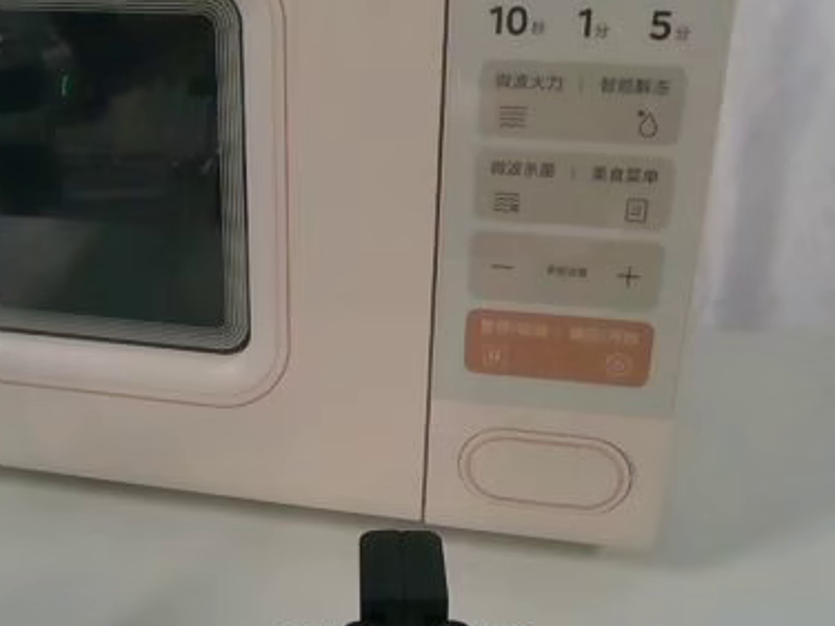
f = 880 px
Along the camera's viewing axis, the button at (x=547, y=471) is 0.295 metres out.
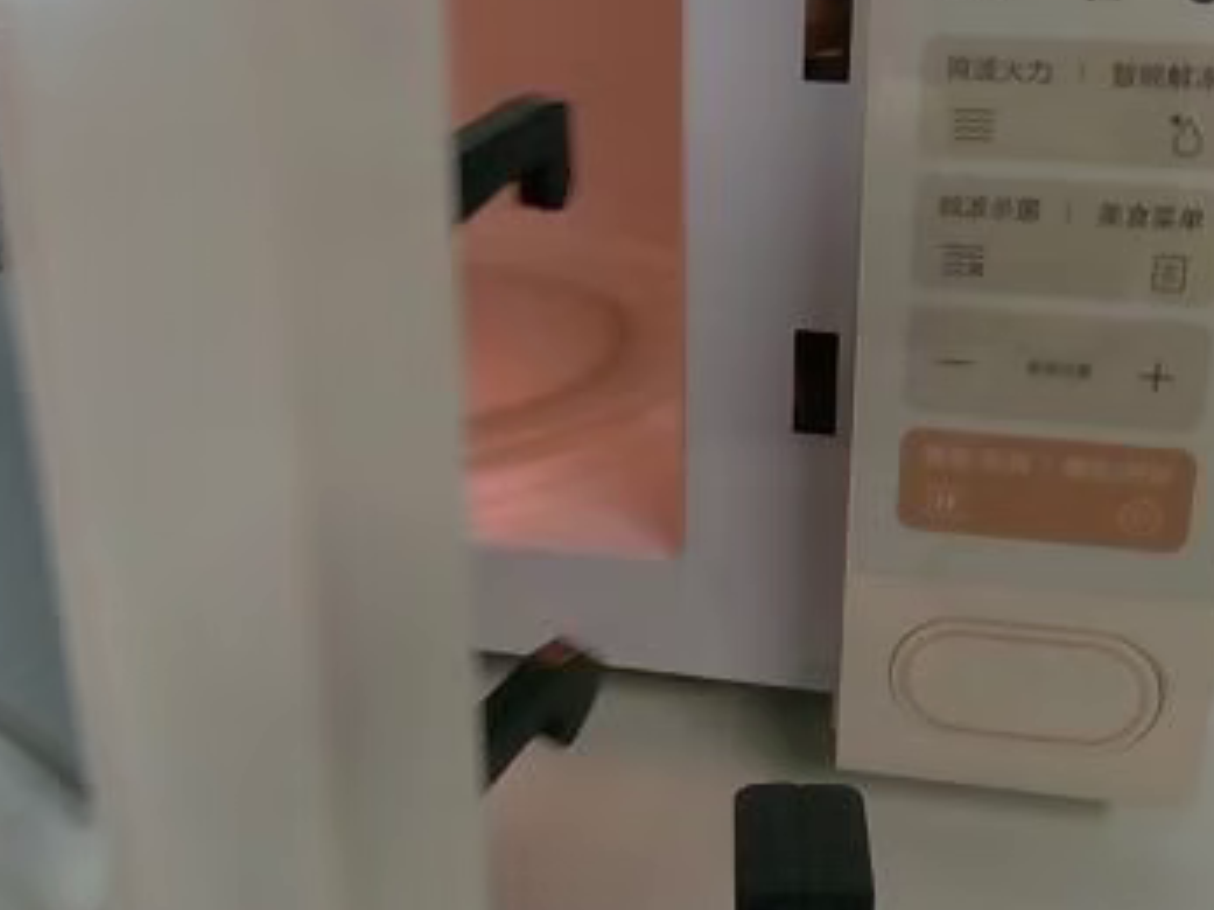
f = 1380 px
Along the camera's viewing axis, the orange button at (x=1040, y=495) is 0.279 metres out.
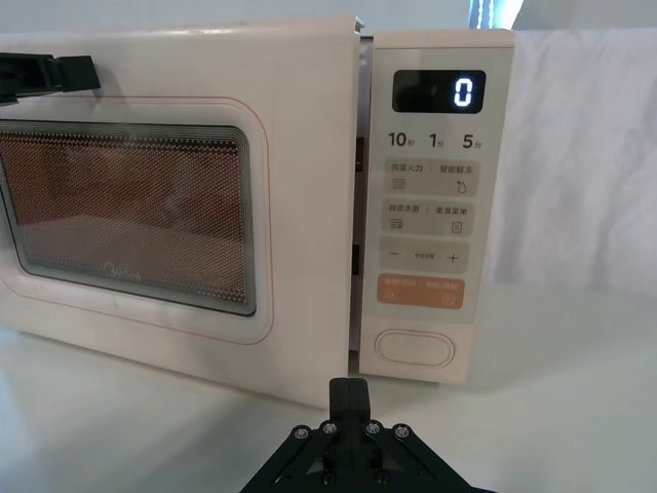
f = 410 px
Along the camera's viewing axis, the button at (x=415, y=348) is 0.295 metres out.
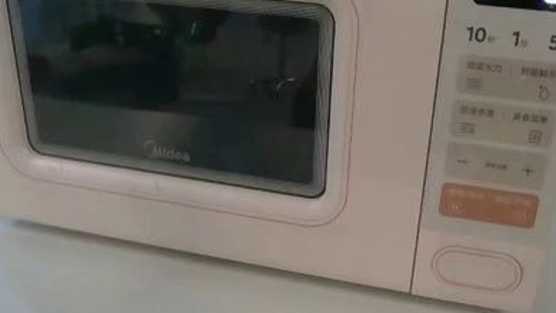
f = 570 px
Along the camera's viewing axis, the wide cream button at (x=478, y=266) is 0.360 metres out.
